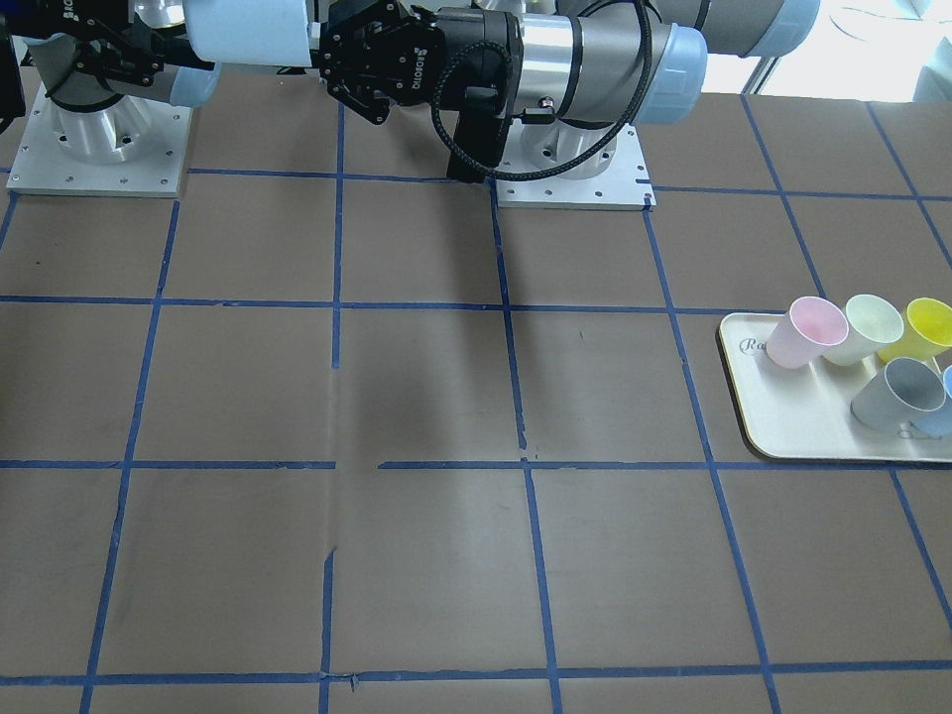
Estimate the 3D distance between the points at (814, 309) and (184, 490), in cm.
85.3
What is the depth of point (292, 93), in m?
1.17
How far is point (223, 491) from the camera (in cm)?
82.9
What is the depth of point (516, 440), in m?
0.88
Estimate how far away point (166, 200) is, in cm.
104.7
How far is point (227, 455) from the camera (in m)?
0.85
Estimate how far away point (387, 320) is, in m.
0.96
